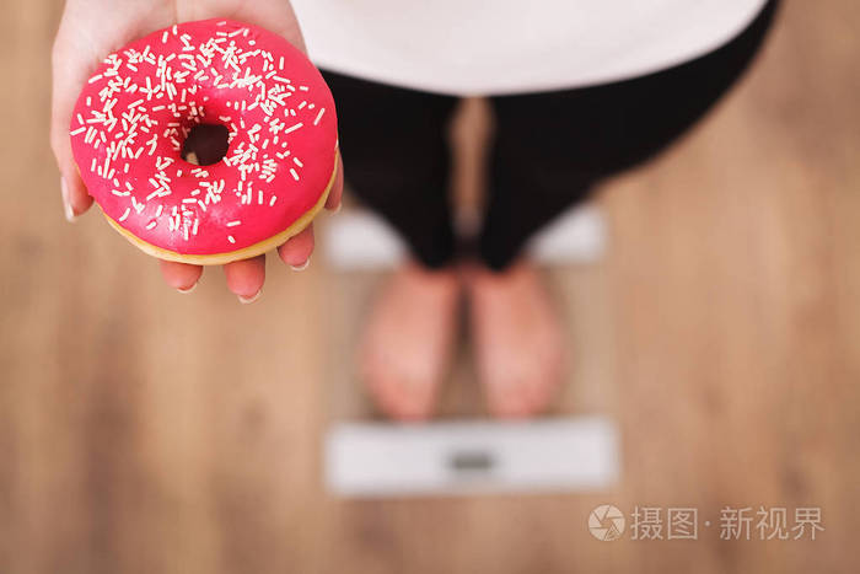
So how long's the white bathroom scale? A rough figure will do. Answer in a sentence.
I'd say 300 millimetres.
